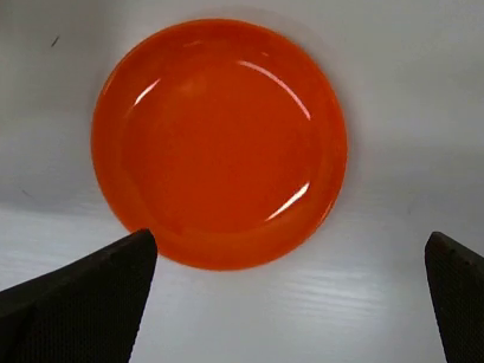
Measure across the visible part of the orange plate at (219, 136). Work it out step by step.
True size: about 15.1 cm
Edge pixels: (117, 66), (323, 219)
Apparent size = sqrt((323 - 117)^2 + (219 - 66)^2) = 257 px
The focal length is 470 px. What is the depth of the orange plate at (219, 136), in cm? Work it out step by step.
Distance from the camera = focal length * true size / apparent size = 470 * 15.1 / 257 = 27.6 cm
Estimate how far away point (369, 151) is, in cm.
29.5
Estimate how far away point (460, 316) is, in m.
0.113
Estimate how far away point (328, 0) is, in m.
0.275
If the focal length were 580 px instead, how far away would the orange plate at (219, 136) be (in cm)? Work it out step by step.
Distance from the camera = focal length * true size / apparent size = 580 * 15.1 / 257 = 34.1 cm
